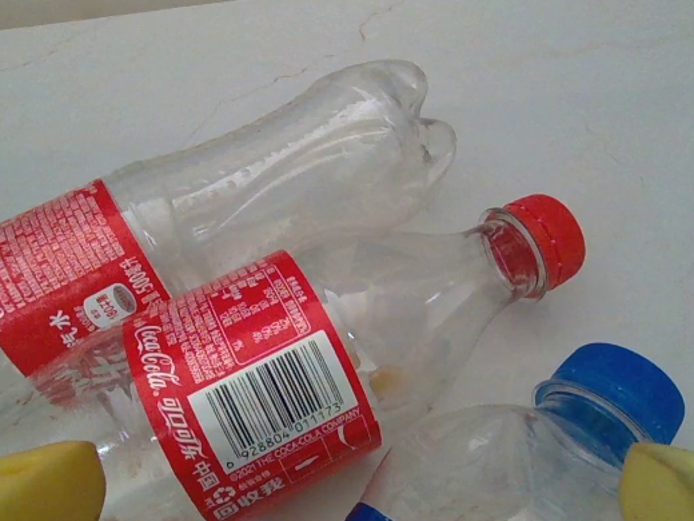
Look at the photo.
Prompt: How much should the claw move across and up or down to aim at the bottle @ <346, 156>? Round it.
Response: Move 0 inches to the left and 1 inch up.

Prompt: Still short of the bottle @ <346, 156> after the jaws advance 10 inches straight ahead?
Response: no

